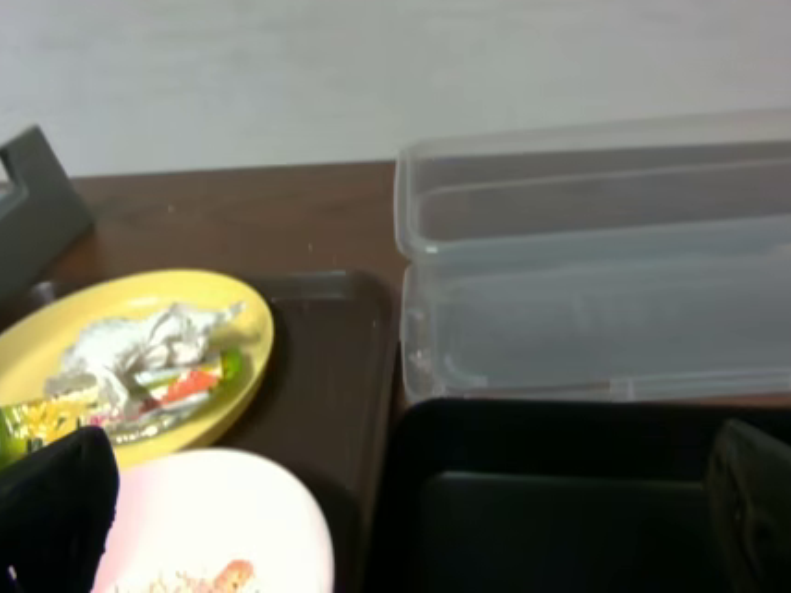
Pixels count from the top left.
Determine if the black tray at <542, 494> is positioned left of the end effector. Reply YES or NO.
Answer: NO.
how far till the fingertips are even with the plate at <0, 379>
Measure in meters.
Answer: I'd say 0.224 m.
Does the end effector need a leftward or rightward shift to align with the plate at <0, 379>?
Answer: From what I can see, left.
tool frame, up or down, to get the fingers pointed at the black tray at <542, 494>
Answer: Move the gripper down.
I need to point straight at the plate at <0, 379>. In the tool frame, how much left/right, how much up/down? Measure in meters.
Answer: The gripper should go 0.243 m left and 0.146 m down.
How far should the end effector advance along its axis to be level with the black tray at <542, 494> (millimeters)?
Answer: Roughly 130 mm ahead of the tips.
